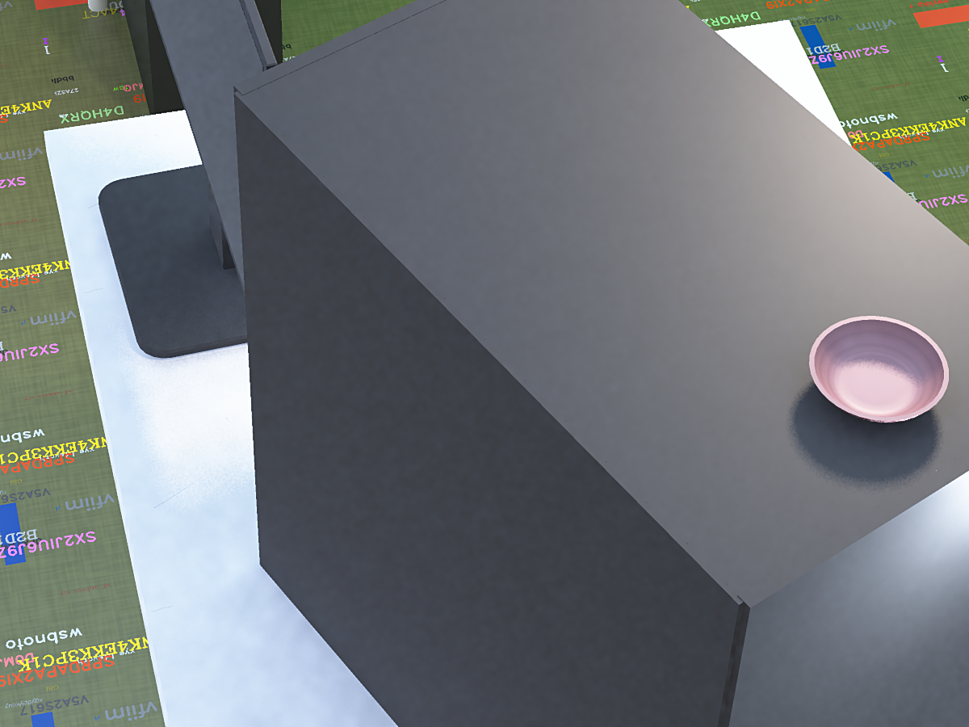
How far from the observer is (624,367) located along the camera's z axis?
157.6cm

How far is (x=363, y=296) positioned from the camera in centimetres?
169.9

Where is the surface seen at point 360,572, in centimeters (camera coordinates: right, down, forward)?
(-9.2, 15.4, 193.1)

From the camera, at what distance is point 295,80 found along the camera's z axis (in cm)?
173.5

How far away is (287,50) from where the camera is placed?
147.67 inches

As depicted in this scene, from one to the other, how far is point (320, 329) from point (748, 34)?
909 mm

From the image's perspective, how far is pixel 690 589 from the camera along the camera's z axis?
4.931 feet

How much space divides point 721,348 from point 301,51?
2243mm

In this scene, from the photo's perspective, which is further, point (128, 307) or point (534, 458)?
point (128, 307)

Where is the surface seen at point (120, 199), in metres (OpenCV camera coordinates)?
(-0.330, -0.149, 2.368)

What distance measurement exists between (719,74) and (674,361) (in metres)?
0.26

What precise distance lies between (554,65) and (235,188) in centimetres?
39.7

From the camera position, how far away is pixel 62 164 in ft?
7.90

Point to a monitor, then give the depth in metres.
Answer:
(179, 203), 2.366 metres

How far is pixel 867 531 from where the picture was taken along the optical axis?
149.9cm

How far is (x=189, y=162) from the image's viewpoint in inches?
95.10

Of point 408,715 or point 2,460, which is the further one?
point 2,460

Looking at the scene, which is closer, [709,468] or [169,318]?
[709,468]
